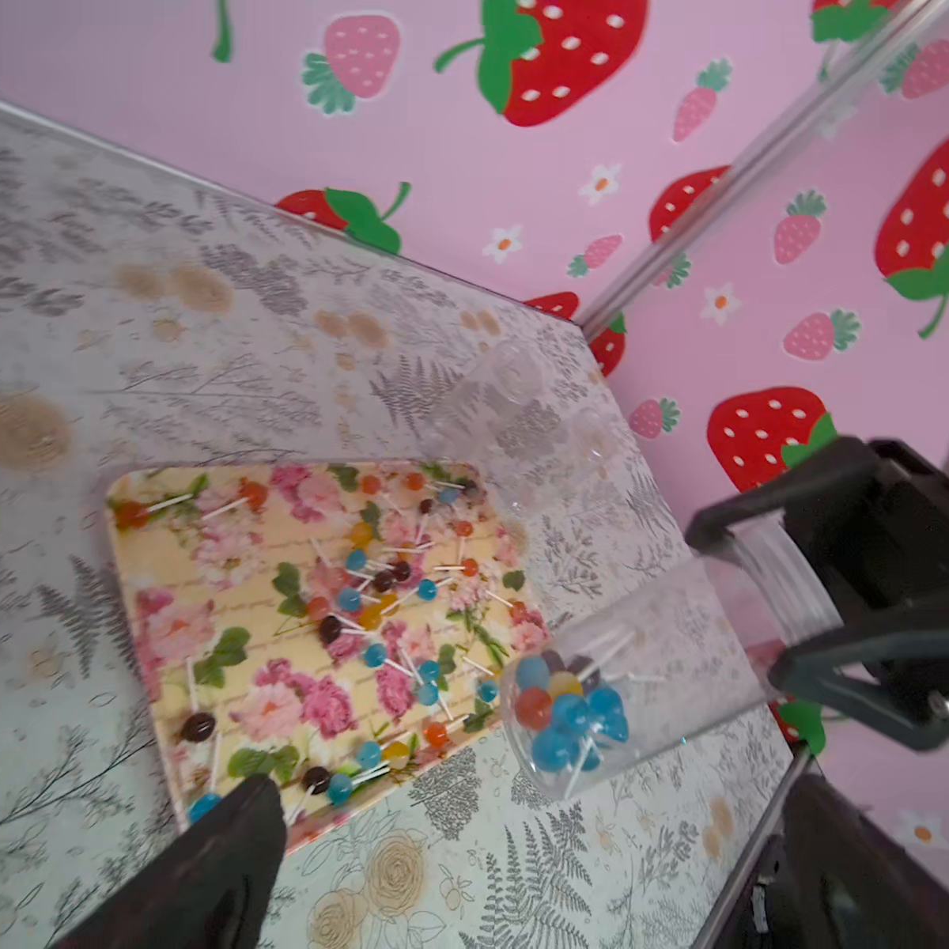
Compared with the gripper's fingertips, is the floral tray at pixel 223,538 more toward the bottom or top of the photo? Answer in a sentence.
The floral tray at pixel 223,538 is closer to the top edge than the gripper's fingertips.

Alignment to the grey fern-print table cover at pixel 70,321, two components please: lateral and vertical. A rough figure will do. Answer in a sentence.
Move the gripper 12 in left and 1 in up.

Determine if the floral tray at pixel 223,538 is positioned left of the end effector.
Yes

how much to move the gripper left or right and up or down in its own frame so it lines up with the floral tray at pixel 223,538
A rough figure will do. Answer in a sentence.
The sideways and vertical offset from the gripper's axis to the floral tray at pixel 223,538 is 8 in left and 3 in down.

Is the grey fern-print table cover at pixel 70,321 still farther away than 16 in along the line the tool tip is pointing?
No

